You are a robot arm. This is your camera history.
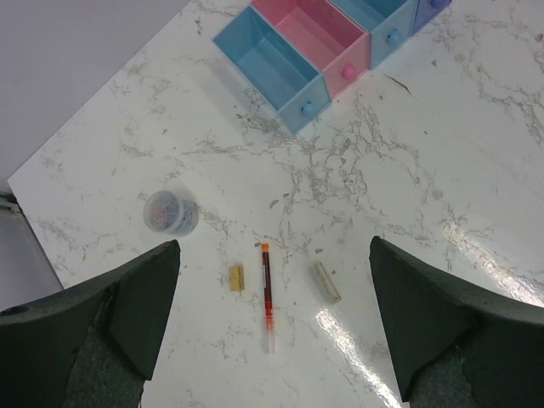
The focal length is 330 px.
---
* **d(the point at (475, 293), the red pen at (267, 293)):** 371 millimeters
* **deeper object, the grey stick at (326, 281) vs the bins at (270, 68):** The bins
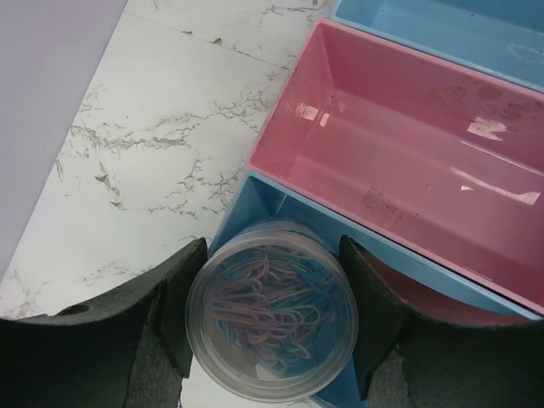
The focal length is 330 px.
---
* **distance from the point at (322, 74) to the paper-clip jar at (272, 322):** 131 millimeters
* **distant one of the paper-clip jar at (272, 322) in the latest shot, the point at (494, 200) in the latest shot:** The point at (494, 200) in the latest shot
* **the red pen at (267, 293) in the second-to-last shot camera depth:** 438 millimeters
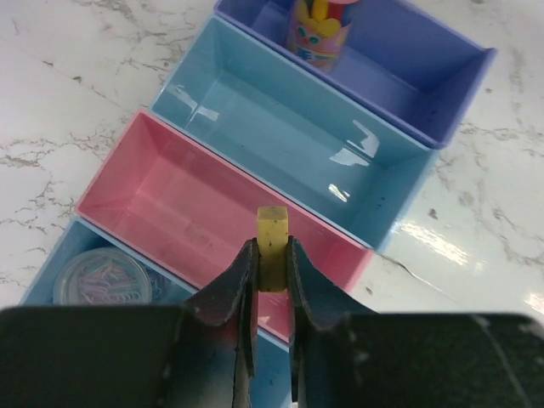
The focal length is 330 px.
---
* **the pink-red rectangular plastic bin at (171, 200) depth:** 267 millimeters
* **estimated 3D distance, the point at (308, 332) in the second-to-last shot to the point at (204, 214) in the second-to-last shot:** 137 millimeters
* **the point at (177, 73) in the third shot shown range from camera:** 205 millimeters
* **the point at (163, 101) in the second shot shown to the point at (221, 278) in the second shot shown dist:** 178 millimeters
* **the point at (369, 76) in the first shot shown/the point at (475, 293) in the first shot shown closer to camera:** The point at (475, 293) in the first shot shown
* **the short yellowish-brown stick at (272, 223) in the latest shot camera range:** 141 millimeters
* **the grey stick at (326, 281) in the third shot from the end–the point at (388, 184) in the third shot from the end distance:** 150 millimeters
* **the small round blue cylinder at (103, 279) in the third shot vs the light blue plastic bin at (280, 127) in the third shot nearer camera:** The small round blue cylinder
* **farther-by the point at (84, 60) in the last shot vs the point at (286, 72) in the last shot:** 54 millimeters
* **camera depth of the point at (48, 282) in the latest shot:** 205 millimeters
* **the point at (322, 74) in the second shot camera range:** 179 millimeters
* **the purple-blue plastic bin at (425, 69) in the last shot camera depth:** 253 millimeters
